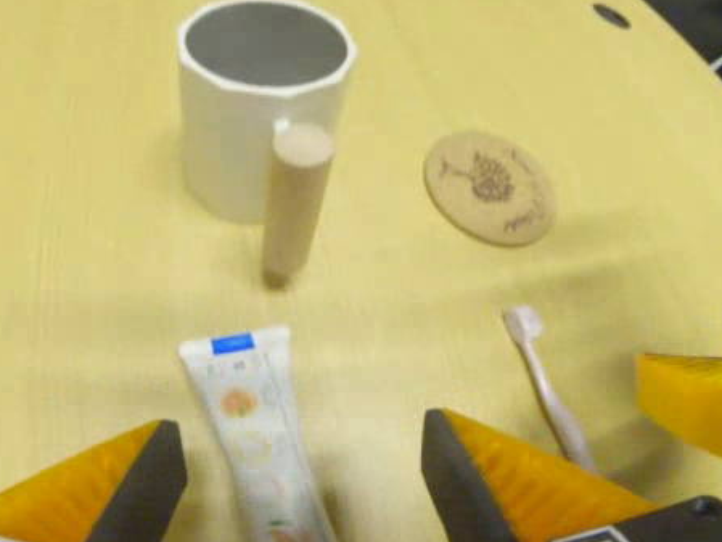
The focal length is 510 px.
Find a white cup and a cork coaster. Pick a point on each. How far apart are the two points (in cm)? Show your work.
White cup: at (266, 52), depth ≈ 23.2 cm
Cork coaster: at (486, 180), depth ≈ 27.9 cm
Offset across the image ≈ 14.1 cm
Depth offset = 27.9 - 23.2 = 4.7 cm
Distance = √(offset across the image² + depth offset²) = √(14.1² + 4.7²) = 14.9 cm
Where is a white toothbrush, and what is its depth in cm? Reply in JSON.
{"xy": [523, 322], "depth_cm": 21.8}
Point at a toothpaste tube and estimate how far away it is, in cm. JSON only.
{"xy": [237, 365], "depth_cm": 18.4}
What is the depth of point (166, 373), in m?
0.191
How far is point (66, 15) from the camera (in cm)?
33.5
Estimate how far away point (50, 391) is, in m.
0.177
